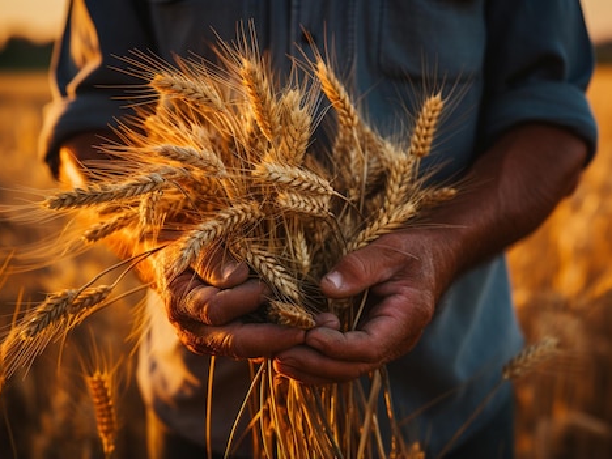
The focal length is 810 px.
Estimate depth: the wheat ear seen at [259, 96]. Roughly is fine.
32 inches.
